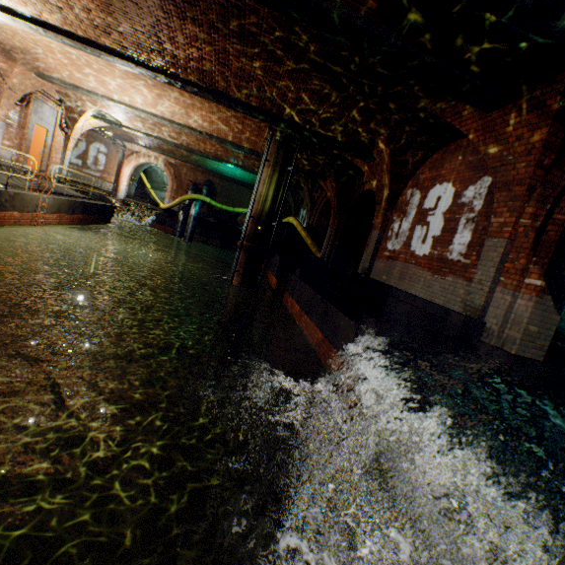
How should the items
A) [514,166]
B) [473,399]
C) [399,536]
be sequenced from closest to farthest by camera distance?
[399,536] → [473,399] → [514,166]

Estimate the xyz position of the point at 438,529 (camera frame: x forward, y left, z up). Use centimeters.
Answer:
(329, -165, -260)

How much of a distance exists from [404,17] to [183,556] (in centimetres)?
959

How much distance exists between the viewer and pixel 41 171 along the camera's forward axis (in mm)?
15976

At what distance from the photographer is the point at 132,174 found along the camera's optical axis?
29.6m

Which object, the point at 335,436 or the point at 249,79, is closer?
the point at 335,436

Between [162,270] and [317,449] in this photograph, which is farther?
[162,270]

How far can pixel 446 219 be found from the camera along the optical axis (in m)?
7.51

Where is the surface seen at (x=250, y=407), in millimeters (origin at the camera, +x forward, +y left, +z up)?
(10613, 1029, -4173)

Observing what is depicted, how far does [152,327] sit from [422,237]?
1417 centimetres

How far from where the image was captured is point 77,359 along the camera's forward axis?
11960 mm

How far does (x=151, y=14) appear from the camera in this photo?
6.64 meters

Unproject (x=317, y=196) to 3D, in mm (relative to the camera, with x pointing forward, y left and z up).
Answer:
(19086, -2136, 5225)

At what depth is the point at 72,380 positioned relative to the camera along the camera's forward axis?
10732 mm

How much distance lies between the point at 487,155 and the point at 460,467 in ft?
18.2

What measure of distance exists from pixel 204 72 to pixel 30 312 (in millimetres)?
11581

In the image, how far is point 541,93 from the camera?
451 centimetres

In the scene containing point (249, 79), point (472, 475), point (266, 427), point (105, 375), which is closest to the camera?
point (472, 475)

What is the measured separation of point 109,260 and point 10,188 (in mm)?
14313

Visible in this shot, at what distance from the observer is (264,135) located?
12.4 m

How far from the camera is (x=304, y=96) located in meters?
7.96

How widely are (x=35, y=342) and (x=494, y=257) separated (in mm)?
14407

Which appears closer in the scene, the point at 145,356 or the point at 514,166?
the point at 514,166
